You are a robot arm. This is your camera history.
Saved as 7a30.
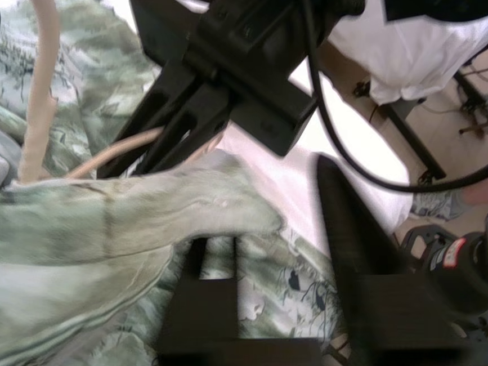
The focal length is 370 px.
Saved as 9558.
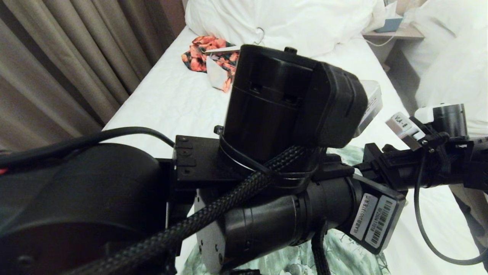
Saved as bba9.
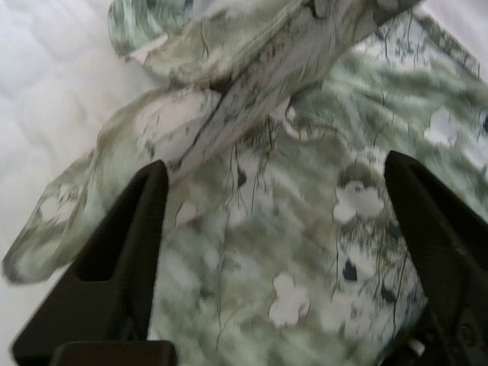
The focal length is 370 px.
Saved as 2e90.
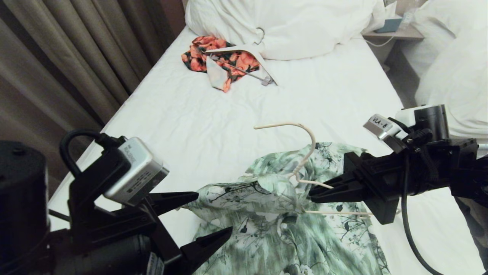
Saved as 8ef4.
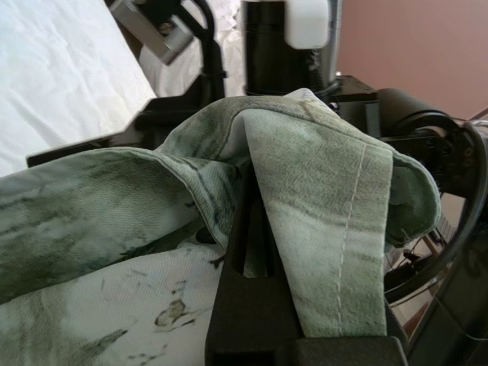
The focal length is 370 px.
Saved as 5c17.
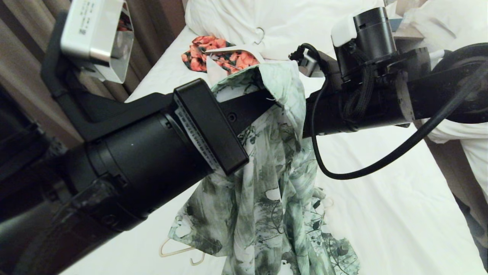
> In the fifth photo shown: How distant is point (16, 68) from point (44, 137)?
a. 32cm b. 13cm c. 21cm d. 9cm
b.
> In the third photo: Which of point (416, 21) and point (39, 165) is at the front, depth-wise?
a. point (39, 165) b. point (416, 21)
a.
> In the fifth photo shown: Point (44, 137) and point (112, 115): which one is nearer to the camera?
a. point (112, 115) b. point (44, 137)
b.
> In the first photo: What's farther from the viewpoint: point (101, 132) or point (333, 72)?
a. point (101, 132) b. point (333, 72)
b.
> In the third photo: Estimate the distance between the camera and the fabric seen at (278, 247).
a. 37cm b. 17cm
a.
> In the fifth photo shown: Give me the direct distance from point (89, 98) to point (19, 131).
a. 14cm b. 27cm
a.
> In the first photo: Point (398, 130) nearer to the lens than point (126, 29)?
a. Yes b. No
b.
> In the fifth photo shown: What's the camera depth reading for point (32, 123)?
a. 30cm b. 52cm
b.
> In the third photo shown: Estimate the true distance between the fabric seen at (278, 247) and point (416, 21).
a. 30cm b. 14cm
a.
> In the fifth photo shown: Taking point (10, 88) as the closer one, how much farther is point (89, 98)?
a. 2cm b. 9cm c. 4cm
b.
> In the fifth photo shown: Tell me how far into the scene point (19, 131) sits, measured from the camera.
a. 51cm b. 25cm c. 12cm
a.
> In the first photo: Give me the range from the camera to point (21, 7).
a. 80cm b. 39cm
b.
